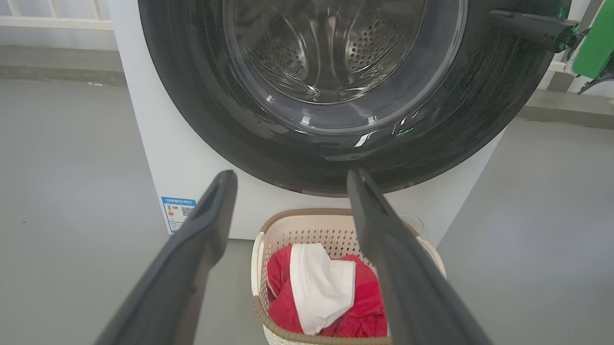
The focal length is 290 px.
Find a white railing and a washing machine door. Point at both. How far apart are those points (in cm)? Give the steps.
White railing: pixel (4, 20), depth ≈ 130.7 cm
Washing machine door: pixel (180, 72), depth ≈ 39.6 cm
Difference across the image ≈ 134.9 cm
Depth difference = 130.7 − 39.6 = 91.1 cm
Straight-line distance = √(difference across the image² + depth difference²) = √(134.9² + 91.1²) = 162.8 cm
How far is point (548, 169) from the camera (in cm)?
101.8
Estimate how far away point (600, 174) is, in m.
1.01
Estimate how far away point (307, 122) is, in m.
0.47
